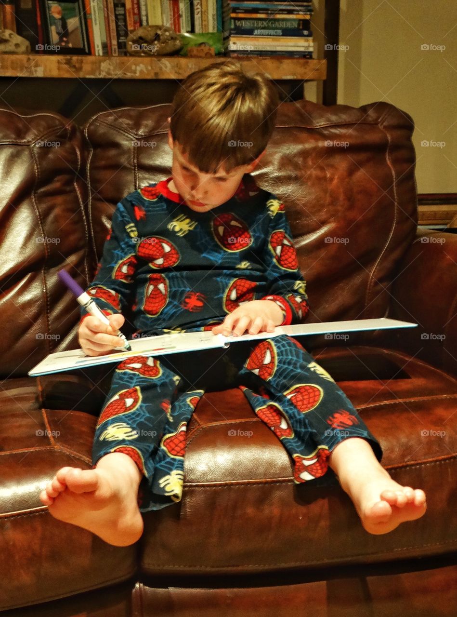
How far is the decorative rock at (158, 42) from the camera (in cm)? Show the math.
Edge pixels: (126, 40), (182, 41)
Physical size ≈ 18.0 cm
Size in the image = √((182 − 126)² + (41 − 40)²) = 56 px
Focal length ≈ 570 px
Distance from the camera = focal length × physical size / size in the image = 570 × 18.0 / 56 = 183.2 cm
